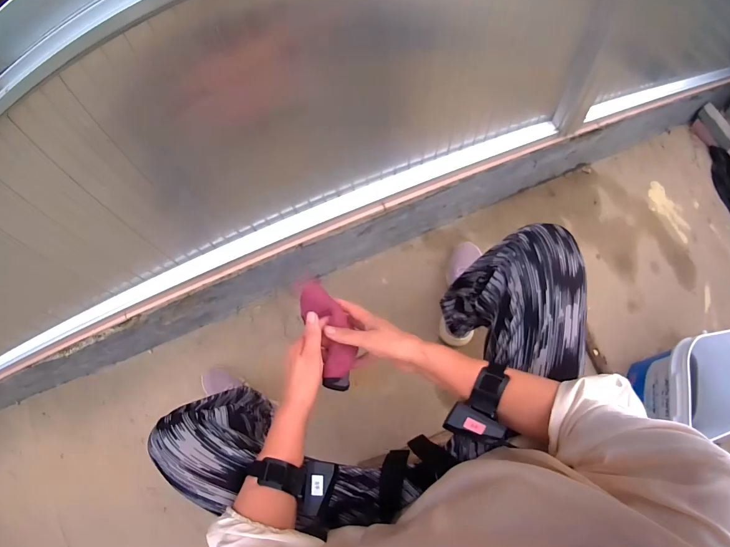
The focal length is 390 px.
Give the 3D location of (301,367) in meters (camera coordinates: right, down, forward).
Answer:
(-0.076, 0.112, 0.446)

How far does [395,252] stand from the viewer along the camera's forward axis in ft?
3.066

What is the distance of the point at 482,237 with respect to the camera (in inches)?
37.19

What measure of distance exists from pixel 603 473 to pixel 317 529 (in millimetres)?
327

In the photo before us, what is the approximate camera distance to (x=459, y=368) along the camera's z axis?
430 mm

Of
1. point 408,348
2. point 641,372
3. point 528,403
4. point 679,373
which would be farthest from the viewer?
point 641,372

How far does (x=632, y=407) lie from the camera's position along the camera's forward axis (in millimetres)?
358

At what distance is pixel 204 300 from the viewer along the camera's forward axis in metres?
0.773

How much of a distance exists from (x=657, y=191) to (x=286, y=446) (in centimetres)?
123.7

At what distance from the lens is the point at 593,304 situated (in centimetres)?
86.4

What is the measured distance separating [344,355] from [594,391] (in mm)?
303

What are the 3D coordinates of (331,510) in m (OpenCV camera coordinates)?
(-0.044, 0.305, 0.423)

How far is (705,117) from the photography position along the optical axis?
962mm

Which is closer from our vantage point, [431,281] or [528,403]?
[528,403]

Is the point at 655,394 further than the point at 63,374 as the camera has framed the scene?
No

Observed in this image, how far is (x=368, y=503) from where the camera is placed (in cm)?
44.1

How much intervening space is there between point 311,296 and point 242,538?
337 mm

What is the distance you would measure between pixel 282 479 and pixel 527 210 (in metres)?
0.886

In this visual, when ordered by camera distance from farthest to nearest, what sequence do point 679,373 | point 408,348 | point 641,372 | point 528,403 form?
1. point 641,372
2. point 679,373
3. point 408,348
4. point 528,403

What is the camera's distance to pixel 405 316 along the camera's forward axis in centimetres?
87.7

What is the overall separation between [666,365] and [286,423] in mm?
769

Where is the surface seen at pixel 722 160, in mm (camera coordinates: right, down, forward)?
(1326, -387, 908)
